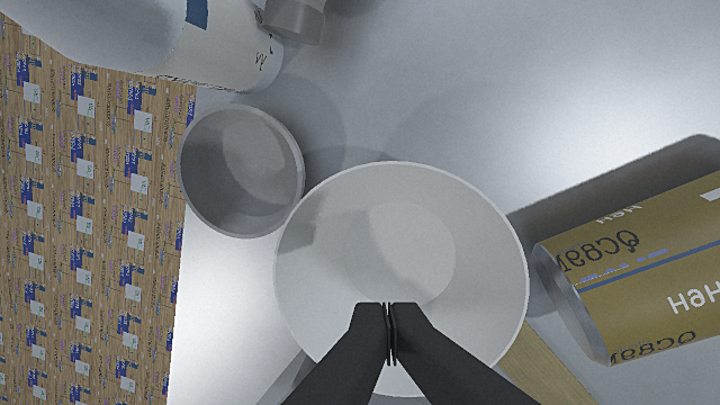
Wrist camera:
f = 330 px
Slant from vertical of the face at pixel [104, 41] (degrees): 25
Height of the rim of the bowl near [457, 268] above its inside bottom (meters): 0.04
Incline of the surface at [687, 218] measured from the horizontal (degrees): 60
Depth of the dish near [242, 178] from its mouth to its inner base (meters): 0.02
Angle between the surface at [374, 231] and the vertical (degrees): 90
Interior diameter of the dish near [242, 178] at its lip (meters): 0.08
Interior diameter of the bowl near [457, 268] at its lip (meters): 0.13
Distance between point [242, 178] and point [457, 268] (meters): 0.16
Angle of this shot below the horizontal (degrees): 74
